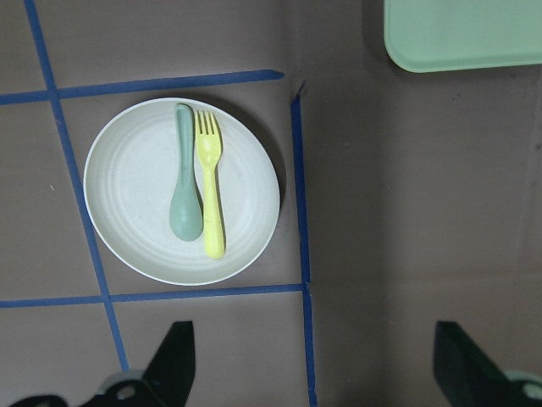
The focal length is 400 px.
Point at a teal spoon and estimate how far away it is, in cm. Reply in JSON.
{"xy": [185, 209], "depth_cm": 41.8}
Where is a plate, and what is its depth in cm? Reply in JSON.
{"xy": [132, 160], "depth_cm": 41.6}
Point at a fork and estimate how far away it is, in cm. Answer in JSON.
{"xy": [207, 131], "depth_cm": 39.4}
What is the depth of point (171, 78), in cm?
38.7
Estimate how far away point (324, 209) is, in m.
0.429
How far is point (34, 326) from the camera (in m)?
0.495
